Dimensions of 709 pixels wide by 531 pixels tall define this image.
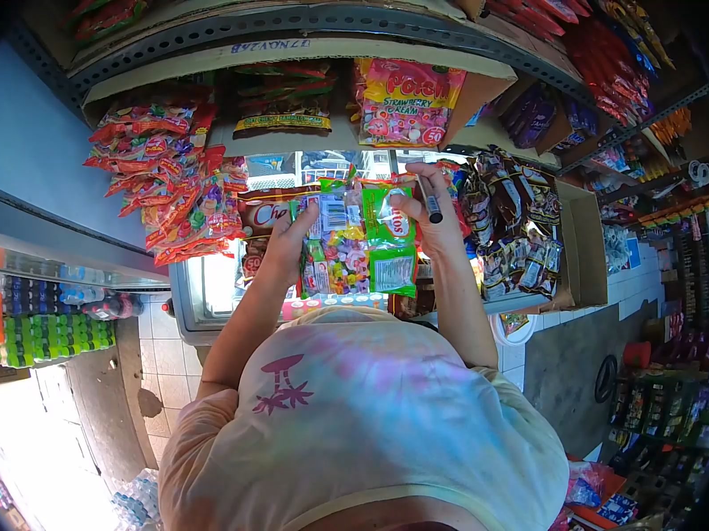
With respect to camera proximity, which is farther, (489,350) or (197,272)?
(197,272)

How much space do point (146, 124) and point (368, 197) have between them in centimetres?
31.6

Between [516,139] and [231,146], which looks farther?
[516,139]

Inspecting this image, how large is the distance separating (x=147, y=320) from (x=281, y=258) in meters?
1.326

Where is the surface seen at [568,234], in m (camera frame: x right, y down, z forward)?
(0.894, -0.139, 0.875)

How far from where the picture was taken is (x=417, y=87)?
343 millimetres

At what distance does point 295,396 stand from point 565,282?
810 mm

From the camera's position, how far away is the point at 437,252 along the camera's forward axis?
340 mm

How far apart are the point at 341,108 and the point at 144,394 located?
1.644 meters

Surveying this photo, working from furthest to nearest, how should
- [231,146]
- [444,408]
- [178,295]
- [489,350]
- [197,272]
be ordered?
[197,272]
[178,295]
[231,146]
[489,350]
[444,408]

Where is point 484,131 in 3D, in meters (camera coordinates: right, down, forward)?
(0.287, -0.295, 0.498)

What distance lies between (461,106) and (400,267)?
295mm

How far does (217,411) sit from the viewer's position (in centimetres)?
22.4

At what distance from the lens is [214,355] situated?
0.331 meters

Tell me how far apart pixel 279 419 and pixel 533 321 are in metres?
1.322

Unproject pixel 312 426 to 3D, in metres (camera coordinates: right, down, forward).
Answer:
(-0.034, 0.132, 0.193)

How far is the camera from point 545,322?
4.942ft

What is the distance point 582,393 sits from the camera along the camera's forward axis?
4.853 ft

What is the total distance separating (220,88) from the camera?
37.8cm

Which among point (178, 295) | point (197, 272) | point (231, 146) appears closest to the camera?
point (231, 146)

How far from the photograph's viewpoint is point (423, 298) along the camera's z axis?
1.694 ft

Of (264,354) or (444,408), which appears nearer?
(444,408)

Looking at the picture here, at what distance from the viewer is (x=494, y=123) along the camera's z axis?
0.508m
